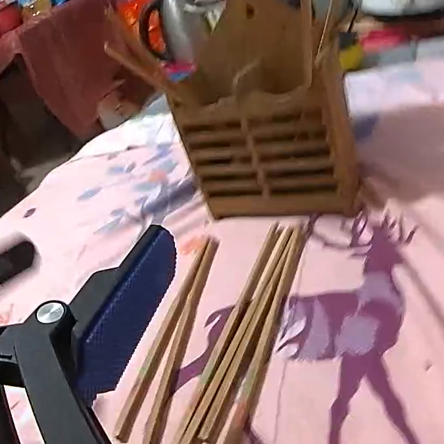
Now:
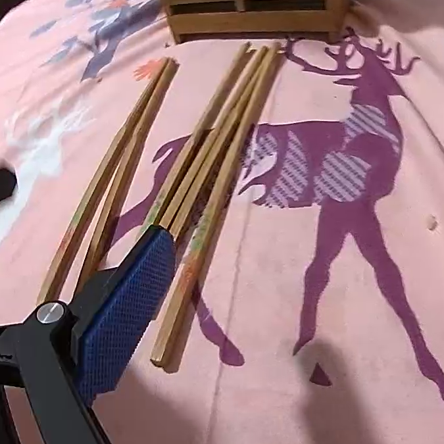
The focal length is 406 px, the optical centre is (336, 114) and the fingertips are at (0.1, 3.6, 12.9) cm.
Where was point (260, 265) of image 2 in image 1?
[296, 404]
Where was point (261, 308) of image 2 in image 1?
[298, 434]
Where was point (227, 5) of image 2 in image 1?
[255, 192]
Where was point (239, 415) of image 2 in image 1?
out of view
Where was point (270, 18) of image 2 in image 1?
[292, 202]
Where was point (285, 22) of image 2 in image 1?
[305, 204]
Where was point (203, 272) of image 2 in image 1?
[252, 410]
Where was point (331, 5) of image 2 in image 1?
[342, 189]
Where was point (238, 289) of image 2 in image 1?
[280, 422]
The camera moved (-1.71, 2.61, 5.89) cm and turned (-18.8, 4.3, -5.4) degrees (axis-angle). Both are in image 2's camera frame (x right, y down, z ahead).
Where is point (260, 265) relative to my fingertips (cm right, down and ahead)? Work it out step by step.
Same point in image 1: (296, 404)
Lens distortion: too large to triangulate
Depth ≈ 16.2 cm
Right of the camera ≈ -3.2 cm
Down from the camera ≈ 6.4 cm
Offset = (right, down, depth) - fingertips = (-3.2, 6.4, 16.2) - (0.1, 3.6, 12.9) = (-3.3, 2.8, 3.3) cm
Would closing now pinch that exact spot? no
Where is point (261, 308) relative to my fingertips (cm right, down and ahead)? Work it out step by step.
Same point in image 1: (298, 434)
Lens distortion: too large to triangulate
Depth ≈ 14.8 cm
Right of the camera ≈ -3.0 cm
Down from the camera ≈ 7.8 cm
Offset = (right, down, depth) - fingertips = (-3.0, 7.8, 14.8) - (0.1, 3.6, 12.9) = (-3.1, 4.2, 1.9) cm
Would closing now pinch that exact spot? no
